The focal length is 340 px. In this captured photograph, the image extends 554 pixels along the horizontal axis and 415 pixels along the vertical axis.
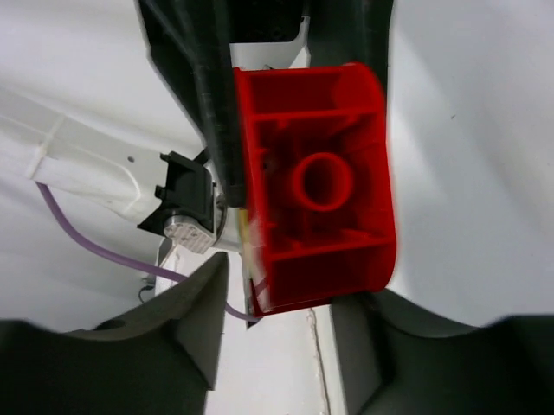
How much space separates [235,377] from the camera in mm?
436

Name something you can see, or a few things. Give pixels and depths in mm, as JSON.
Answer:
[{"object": "red brick", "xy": [317, 190], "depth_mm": 85}]

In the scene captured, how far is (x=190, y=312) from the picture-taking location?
0.087 metres

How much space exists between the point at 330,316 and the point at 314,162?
0.892ft

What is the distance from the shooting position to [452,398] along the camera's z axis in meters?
0.049

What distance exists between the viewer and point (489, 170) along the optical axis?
0.227 meters

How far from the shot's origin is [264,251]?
0.074 metres

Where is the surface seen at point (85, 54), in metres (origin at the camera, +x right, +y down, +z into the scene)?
(-0.360, -0.287, 0.612)

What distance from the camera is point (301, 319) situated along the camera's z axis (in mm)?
352

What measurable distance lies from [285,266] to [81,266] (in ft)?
4.198

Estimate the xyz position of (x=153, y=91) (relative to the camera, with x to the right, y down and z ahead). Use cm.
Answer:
(-26.0, -24.2, 68.0)

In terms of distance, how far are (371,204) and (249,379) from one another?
38.8cm

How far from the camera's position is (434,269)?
24.4 cm

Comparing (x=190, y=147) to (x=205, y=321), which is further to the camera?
(x=190, y=147)

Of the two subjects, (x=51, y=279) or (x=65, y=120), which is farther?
(x=51, y=279)

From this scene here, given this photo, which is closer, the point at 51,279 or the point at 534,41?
the point at 534,41

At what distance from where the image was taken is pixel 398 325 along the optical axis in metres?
0.072

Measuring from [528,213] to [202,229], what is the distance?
28.1cm
